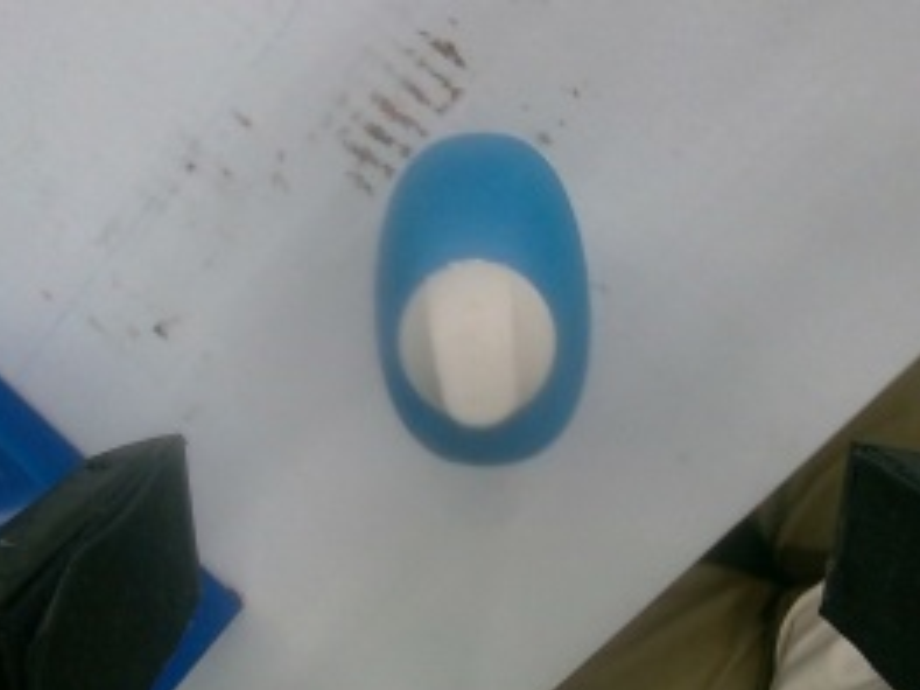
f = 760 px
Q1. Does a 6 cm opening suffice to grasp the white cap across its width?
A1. yes

